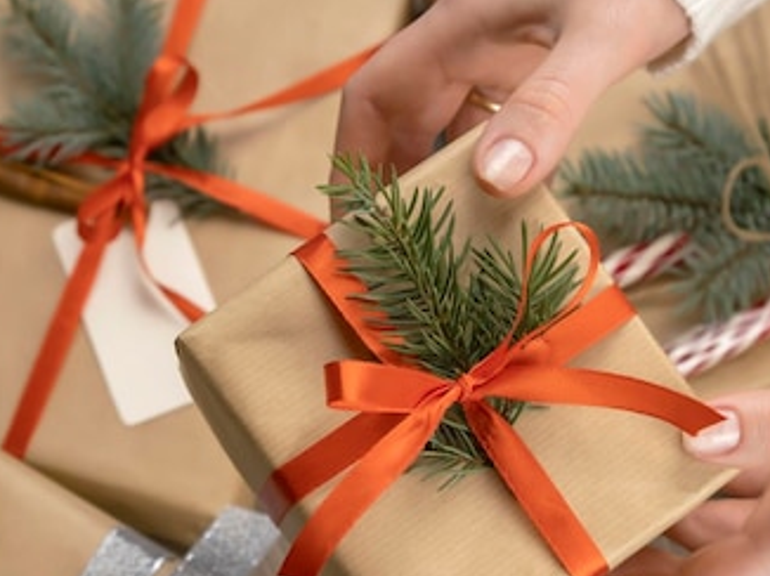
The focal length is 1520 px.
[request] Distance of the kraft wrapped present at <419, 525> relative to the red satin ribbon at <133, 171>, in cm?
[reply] 24.4 cm
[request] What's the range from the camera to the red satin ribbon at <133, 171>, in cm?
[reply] 59.4 cm
